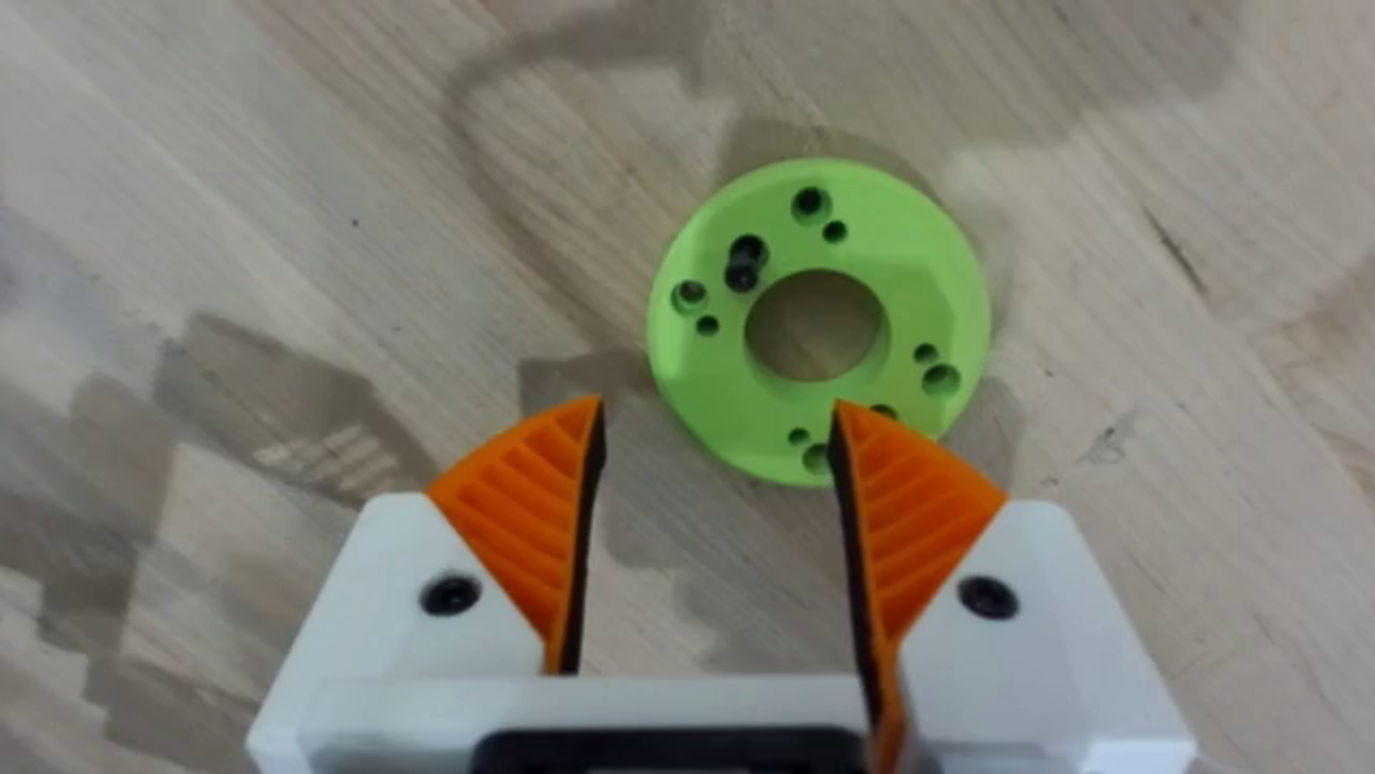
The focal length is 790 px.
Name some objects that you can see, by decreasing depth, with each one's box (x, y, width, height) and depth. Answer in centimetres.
- green plastic ring: [647, 159, 343, 327]; 20.6 cm
- black screw: [724, 262, 34, 30]; 19.8 cm
- black screw: [419, 574, 62, 43]; 9.5 cm
- black screw: [958, 576, 63, 45]; 9.4 cm

